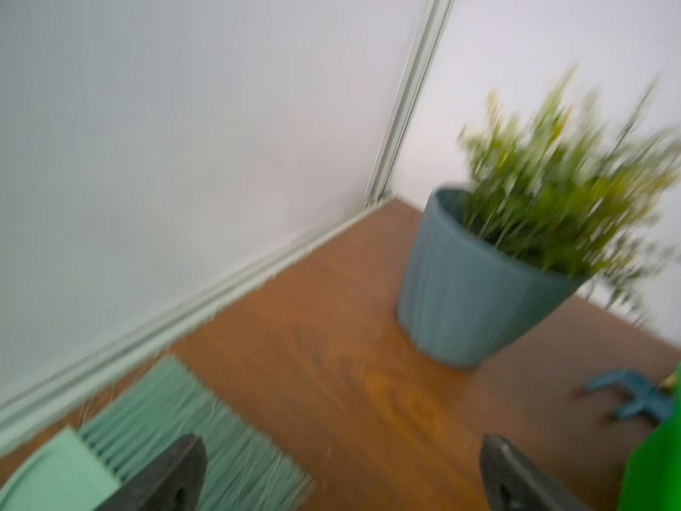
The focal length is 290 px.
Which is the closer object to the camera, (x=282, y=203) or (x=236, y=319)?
(x=236, y=319)

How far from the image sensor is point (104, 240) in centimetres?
20.7

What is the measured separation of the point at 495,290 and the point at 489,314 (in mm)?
23

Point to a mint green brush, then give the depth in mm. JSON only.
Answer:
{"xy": [194, 424], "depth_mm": 171}

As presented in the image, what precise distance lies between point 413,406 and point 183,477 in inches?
7.81

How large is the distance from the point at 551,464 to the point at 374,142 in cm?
45.8

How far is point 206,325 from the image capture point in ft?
0.784

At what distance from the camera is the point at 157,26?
0.600 ft

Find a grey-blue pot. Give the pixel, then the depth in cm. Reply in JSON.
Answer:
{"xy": [459, 300], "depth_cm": 22.5}

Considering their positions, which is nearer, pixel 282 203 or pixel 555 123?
pixel 555 123

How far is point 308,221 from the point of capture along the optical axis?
0.435 m

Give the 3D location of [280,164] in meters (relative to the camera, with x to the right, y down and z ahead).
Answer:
(-0.068, -0.095, 0.328)

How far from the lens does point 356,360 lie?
254 mm

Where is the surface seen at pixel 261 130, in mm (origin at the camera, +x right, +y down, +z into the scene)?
(-78, -113, 286)

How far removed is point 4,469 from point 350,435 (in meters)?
0.192

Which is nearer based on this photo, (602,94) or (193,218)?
(193,218)

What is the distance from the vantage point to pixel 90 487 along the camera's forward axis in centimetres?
13.6

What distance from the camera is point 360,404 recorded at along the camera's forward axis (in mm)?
223

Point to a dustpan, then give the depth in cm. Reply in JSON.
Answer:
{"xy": [57, 474], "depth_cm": 13.7}

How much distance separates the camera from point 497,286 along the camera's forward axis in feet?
0.669
